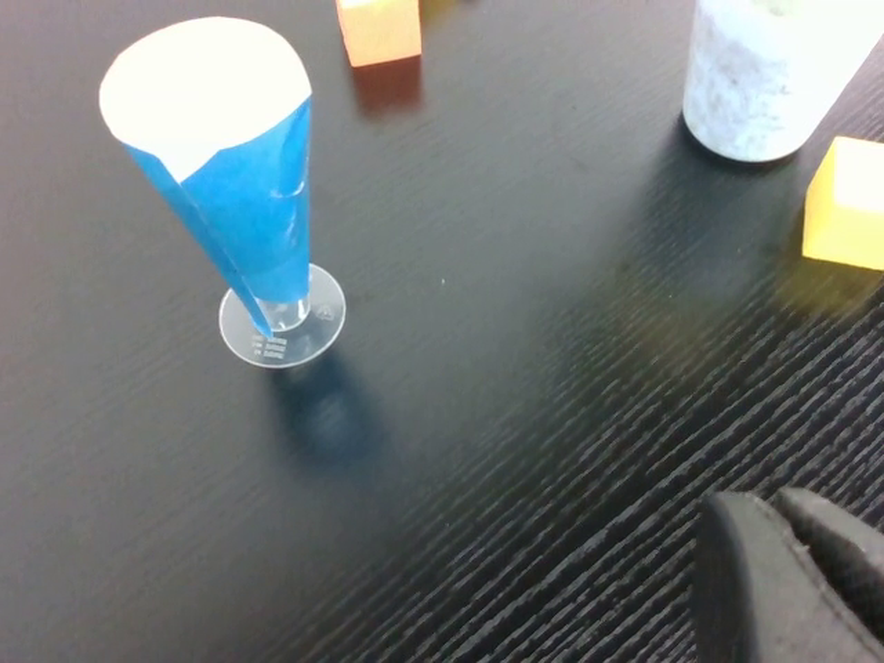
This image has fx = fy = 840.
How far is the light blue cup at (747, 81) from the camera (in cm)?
34.1
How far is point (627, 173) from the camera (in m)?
0.391
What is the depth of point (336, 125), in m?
0.412
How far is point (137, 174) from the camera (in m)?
0.398
